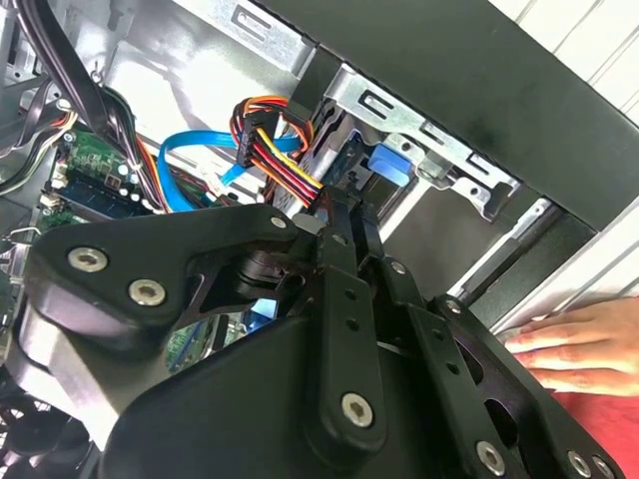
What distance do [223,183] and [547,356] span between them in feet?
1.136

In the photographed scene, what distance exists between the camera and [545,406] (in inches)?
3.67

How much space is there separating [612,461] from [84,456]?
39.0cm

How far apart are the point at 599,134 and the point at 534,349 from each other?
0.328 m

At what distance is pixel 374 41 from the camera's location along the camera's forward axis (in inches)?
4.74

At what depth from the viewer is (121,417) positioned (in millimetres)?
56

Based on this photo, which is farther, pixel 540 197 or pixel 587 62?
pixel 587 62

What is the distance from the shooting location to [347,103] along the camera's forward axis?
0.440 feet

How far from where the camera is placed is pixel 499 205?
158 millimetres

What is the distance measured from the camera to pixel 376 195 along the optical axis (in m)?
0.170

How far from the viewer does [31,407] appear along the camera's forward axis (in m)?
0.336

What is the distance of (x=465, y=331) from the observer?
113 millimetres

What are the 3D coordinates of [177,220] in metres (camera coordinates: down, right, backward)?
(-0.004, -0.034, -0.094)

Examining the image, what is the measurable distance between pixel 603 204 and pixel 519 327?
0.308m

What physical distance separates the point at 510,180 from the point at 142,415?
14.5 cm

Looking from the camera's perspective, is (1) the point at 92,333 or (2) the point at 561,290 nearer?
(1) the point at 92,333

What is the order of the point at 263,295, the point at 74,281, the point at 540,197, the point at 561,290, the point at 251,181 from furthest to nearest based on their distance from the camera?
the point at 561,290 > the point at 251,181 > the point at 540,197 > the point at 263,295 > the point at 74,281

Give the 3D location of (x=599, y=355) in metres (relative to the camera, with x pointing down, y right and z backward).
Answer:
(0.111, 0.263, -0.365)

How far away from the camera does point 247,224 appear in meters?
0.106

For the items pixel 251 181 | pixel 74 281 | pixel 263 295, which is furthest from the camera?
pixel 251 181

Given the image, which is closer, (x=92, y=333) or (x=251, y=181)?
(x=92, y=333)

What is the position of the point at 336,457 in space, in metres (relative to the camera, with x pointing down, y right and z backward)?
(0.034, 0.003, -0.061)

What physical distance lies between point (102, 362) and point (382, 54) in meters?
0.111
